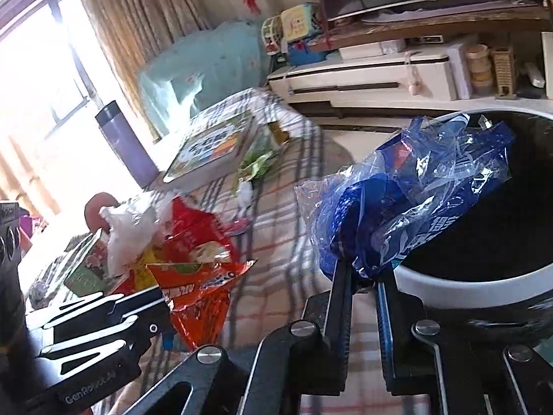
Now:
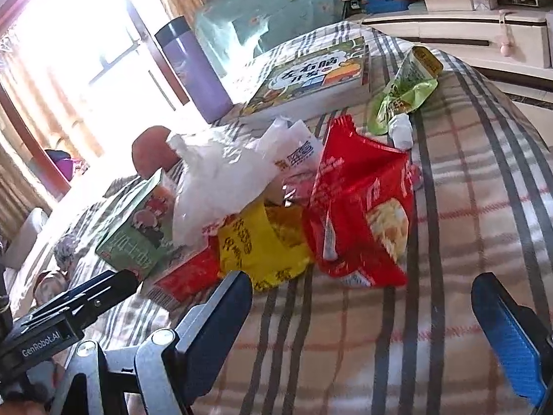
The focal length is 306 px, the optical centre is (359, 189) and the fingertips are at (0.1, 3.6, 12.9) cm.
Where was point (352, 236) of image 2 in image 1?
[179, 266]
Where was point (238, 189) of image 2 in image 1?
[141, 240]
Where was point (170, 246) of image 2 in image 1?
[109, 279]
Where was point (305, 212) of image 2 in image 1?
[168, 252]
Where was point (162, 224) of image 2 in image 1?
[103, 264]
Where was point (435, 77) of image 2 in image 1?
[281, 146]
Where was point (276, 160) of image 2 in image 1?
[164, 222]
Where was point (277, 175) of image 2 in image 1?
[158, 231]
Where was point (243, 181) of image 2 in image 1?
[143, 235]
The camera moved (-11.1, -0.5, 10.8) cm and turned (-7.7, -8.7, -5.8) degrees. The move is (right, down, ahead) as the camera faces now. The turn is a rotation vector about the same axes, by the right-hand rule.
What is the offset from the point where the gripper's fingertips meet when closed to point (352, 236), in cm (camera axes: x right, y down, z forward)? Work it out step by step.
In image 1: (179, 266)
Lens distortion: too large to triangulate
Depth by eye: about 12.6 cm
Right of the camera = (x - centre x) * depth / focal length = (352 - 359) * 12.6 / 306 = -0.3 cm
Down from the camera = (y - centre y) * depth / focal length = (236 - 189) * 12.6 / 306 = 1.9 cm
From the fingertips = (right, down, depth) - fingertips = (-0.3, 1.9, 12.6) - (0.1, 3.6, 12.9) = (-0.4, -1.7, -0.3) cm
If I closed now, would that point be between the fingertips? maybe
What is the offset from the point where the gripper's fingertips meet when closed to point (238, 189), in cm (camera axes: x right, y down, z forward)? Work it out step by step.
In image 1: (141, 240)
Lens distortion: too large to triangulate
Depth by eye: about 16.6 cm
Right of the camera: about -6.9 cm
Down from the camera: about 0.0 cm
From the fingertips = (right, down, depth) - fingertips = (-6.9, 0.0, 16.6) - (0.1, 3.6, 12.9) = (-7.0, -3.6, 3.7) cm
If I closed now, would that point be between the fingertips? no
